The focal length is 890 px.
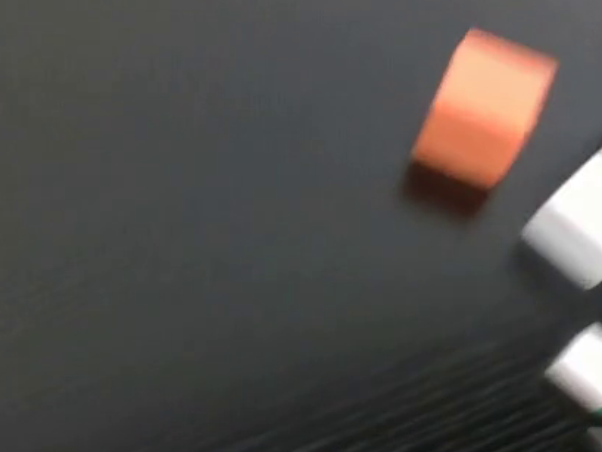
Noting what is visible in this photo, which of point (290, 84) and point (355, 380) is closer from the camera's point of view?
point (355, 380)

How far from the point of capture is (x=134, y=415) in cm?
28.5

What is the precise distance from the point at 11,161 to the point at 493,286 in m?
0.186

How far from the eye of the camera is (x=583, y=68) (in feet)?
1.344

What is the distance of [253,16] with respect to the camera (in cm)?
40.2

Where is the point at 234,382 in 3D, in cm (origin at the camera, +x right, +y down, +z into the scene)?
(-2.2, 5.2, 29.6)

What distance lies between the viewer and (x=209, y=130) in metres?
0.360

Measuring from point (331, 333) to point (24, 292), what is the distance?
106 millimetres

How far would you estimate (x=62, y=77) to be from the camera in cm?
36.7

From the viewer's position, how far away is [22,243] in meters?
0.318

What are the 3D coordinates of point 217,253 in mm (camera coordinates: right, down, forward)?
(-31, 10, 325)

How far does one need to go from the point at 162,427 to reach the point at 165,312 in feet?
0.139

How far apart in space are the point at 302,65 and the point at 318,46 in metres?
0.015

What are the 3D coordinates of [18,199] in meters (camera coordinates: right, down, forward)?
(-0.103, -0.010, 0.328)

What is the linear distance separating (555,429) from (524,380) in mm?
19

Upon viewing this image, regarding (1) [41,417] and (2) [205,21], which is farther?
(2) [205,21]

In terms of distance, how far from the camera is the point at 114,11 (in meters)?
0.393

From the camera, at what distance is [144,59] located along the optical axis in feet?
1.242

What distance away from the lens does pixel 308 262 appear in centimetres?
32.8

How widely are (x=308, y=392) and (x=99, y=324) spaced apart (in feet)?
0.244

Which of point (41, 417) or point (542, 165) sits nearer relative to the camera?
point (41, 417)
